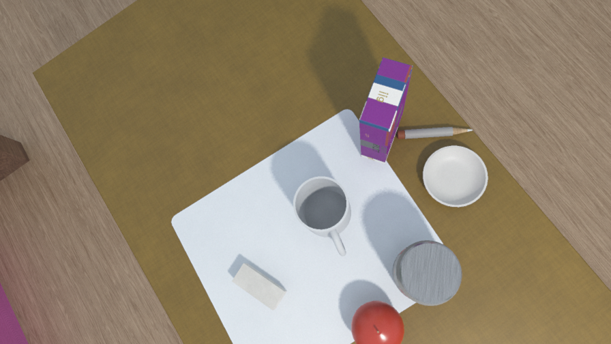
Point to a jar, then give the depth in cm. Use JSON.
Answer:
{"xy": [427, 273], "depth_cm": 56.5}

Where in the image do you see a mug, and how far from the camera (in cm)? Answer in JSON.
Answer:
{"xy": [323, 208], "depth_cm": 71.3}

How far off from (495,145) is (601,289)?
3.321 ft

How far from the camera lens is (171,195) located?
0.756 meters

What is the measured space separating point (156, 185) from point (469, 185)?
509 millimetres

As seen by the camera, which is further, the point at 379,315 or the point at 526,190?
the point at 526,190

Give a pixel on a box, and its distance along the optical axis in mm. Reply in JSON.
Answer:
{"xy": [384, 109], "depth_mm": 551}

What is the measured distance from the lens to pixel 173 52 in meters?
0.815

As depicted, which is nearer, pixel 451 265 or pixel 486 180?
pixel 451 265

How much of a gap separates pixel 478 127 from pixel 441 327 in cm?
110.8

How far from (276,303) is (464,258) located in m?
0.288

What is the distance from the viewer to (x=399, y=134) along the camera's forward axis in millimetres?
712

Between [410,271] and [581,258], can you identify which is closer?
[410,271]

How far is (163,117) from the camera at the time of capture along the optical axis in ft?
2.592

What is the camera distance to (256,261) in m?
0.713

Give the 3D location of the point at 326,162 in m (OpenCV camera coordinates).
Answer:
(0.035, -0.015, 0.732)

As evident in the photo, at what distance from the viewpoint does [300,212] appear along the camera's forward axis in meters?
0.668

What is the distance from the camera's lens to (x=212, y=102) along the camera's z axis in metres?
0.784

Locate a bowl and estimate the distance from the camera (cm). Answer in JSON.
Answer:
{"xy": [455, 176], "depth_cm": 69.6}

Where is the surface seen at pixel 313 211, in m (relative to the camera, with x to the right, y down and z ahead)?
(0.012, 0.062, 0.714)

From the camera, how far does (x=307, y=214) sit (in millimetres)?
714
